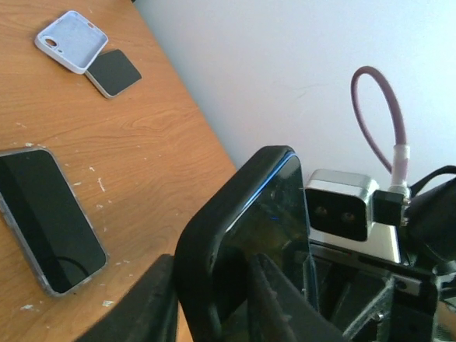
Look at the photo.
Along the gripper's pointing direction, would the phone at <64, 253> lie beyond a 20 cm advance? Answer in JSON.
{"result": false}

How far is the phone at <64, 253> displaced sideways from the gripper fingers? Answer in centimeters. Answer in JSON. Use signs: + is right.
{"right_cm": -14.5}

